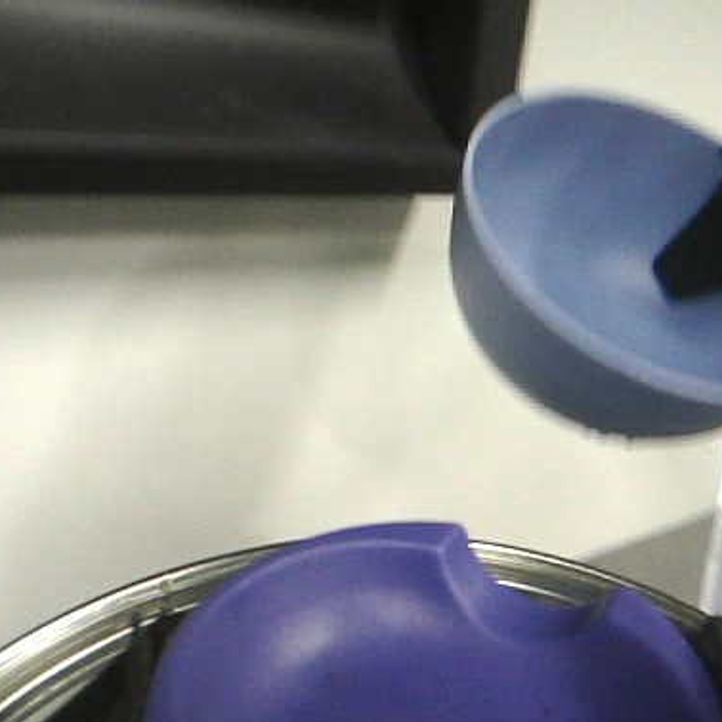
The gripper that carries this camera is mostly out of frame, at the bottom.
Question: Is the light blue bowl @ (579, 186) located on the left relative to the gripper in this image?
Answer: No

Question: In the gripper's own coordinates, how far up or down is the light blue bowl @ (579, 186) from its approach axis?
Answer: 29 millimeters up

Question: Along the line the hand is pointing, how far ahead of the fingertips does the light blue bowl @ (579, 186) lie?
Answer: 274 millimeters

